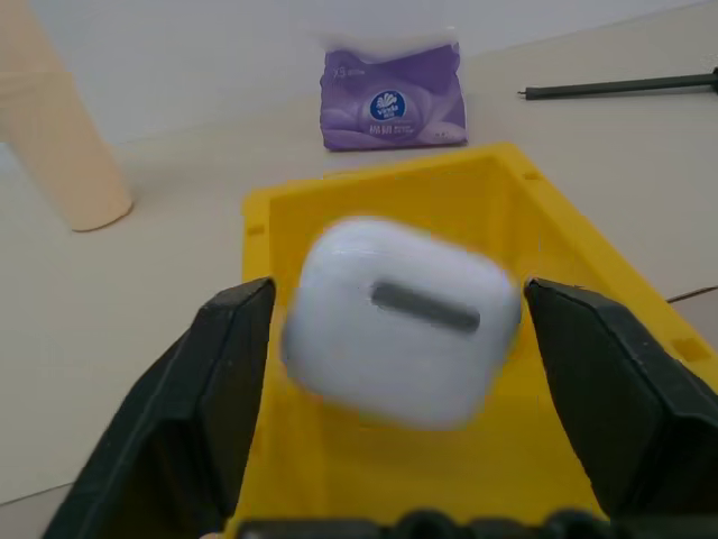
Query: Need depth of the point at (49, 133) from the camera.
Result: It's roughly 28.1 cm from the lens.
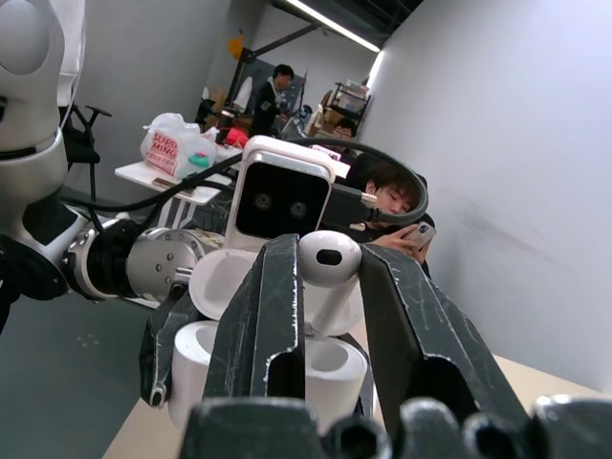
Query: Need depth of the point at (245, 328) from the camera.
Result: It's roughly 6.3 cm from the lens.
